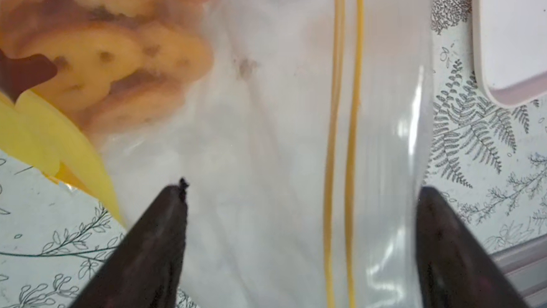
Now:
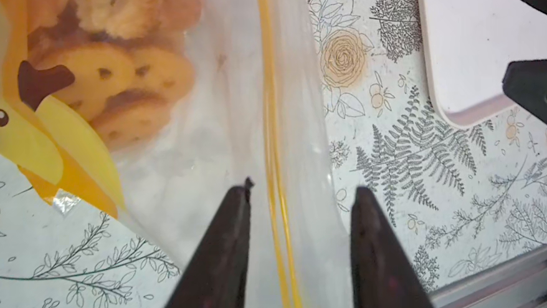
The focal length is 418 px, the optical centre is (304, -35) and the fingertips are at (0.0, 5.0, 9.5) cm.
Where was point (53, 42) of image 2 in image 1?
[42, 20]
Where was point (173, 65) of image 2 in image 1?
[186, 44]
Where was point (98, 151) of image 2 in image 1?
[83, 148]
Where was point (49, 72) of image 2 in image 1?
[26, 61]
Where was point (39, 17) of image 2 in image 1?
out of view
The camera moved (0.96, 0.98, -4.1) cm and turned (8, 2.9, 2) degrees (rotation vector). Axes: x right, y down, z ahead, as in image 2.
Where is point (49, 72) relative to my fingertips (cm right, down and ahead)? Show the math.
In image 1: (26, 61)
Lens distortion: small
Without the rotation = (26, 61) rotated by (-8, -2.9, -2) degrees = (-15, 141)
Parallax in y = 141 - 72 = 69 px
Pixels from centre = 141 - (-35) = 176 px
Depth = (focal length * move down - pixels from centre * move ahead) / parallax = (418 * 0.98 - 176 * (-4.1)) / 69 = (409.64 - (-721.6)) / 69 = 1131.24 / 69 = 16.4 cm
Right of the camera: about -10.0 cm
Down from the camera: about 3.9 cm
From the fingertips = (right, down, depth) - fingertips = (-10.0, 3.9, 16.4) - (0.0, 5.0, 9.5) = (-10.0, -1.1, 6.9) cm
Would closing now pinch that exact spot? no
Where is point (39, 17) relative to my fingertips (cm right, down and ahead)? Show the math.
In image 1: out of view, so can't triangulate
Estimated depth: about 16.7 cm
Right of the camera: about -10.5 cm
Down from the camera: about 1.9 cm
From the fingertips = (right, down, depth) - fingertips = (-10.5, 1.9, 16.7) - (0.0, 5.0, 9.5) = (-10.5, -3.1, 7.2) cm
Would closing now pinch that exact spot? no
